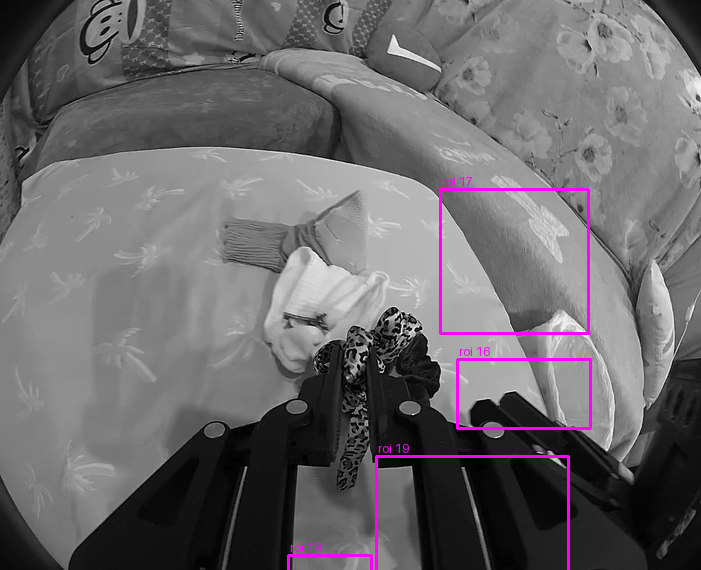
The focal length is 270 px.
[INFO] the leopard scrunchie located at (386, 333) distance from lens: 15.2 centimetres
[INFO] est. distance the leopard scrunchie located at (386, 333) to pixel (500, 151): 89.0 centimetres
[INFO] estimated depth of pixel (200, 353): 15.5 centimetres
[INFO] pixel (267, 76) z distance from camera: 58.3 centimetres
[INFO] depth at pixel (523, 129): 75.6 centimetres
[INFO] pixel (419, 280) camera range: 27.3 centimetres
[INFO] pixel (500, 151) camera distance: 73.3 centimetres
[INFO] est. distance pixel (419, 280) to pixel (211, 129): 45.5 centimetres
